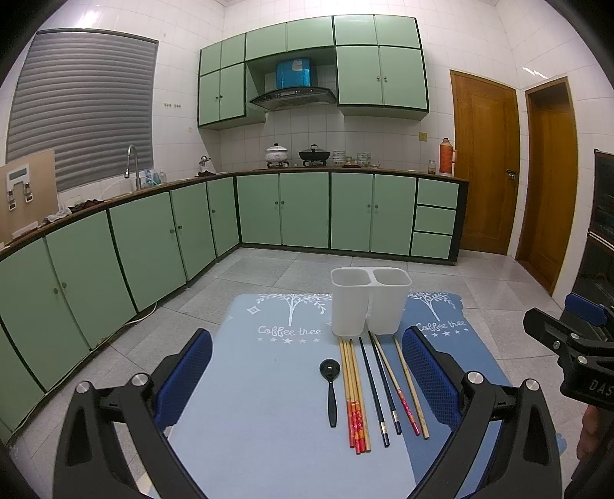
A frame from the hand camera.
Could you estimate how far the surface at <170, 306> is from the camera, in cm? roughly 140.0 centimeters
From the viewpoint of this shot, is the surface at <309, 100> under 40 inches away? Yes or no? no
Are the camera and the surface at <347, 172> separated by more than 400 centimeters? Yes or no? no
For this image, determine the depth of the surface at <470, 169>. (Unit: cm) roughly 189.7 centimeters
